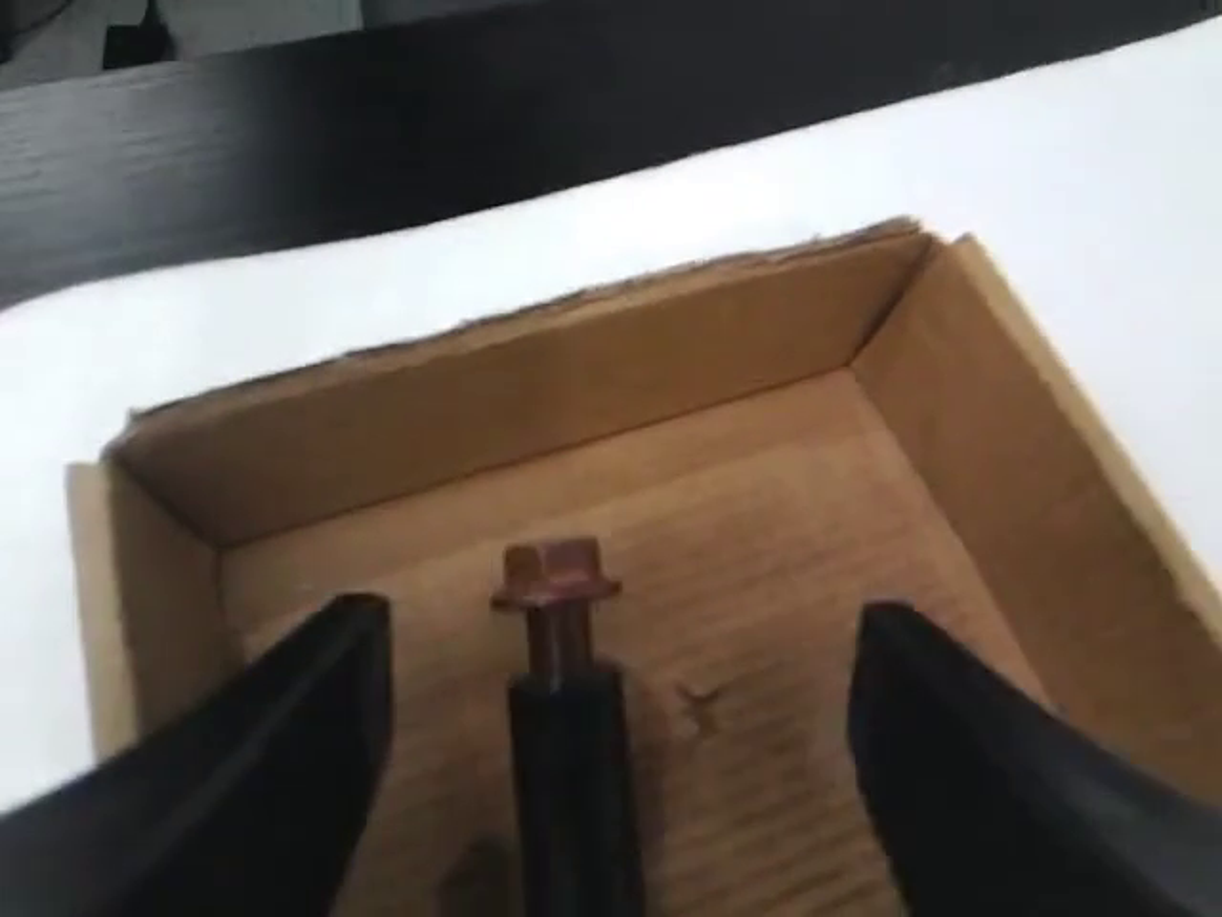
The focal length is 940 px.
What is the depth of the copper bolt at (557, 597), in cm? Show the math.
Actual size: about 1.9 cm
Edge pixels: (529, 543), (591, 661)
Size in pixels = sqrt((591 - 529)^2 + (661 - 543)^2) = 133 px
Distance = focal length * actual size / size in pixels = 940 * 1.9 / 133 = 13.4 cm
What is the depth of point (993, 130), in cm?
25.6
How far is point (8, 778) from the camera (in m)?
0.152
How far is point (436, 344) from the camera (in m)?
0.156
